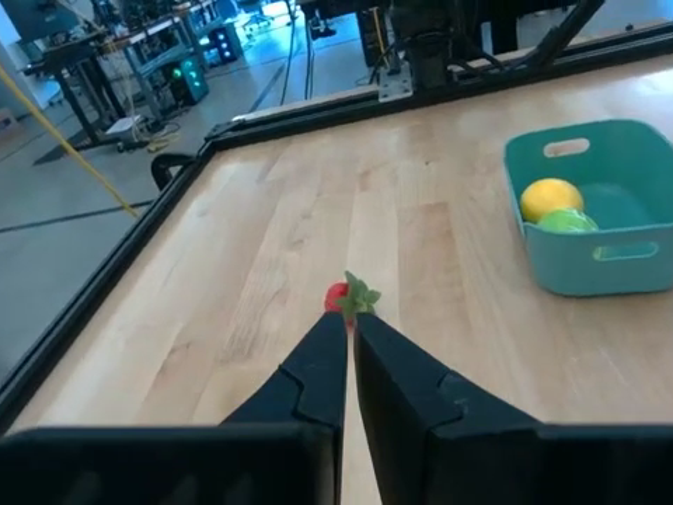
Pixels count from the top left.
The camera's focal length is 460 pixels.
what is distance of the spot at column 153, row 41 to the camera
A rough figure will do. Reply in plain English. Approximately 14 ft.
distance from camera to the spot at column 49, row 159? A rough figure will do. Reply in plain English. 15 ft, roughly.
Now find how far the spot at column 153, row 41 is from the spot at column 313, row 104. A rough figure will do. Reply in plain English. Around 15 ft, point to point.
